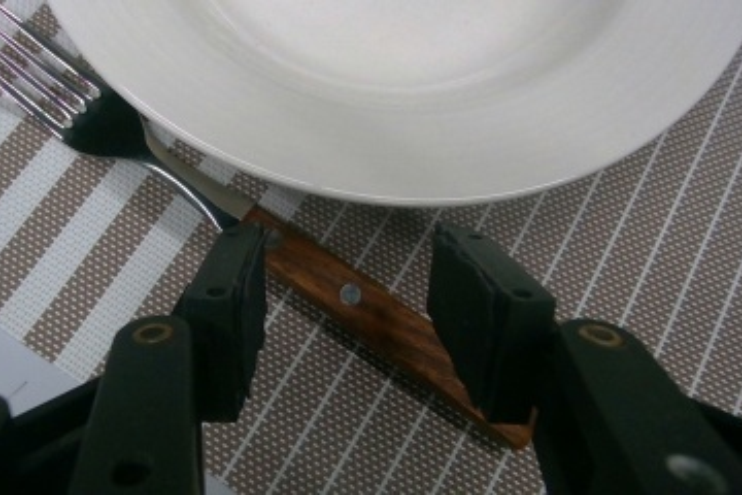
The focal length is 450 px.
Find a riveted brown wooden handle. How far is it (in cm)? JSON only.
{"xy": [361, 300], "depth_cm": 12.8}
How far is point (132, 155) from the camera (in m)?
0.14
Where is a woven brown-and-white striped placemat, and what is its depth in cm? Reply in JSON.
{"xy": [11, 225], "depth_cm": 13.6}
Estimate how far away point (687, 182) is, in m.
0.15
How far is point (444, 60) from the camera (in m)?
0.15
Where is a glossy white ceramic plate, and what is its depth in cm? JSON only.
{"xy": [413, 93], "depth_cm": 13.9}
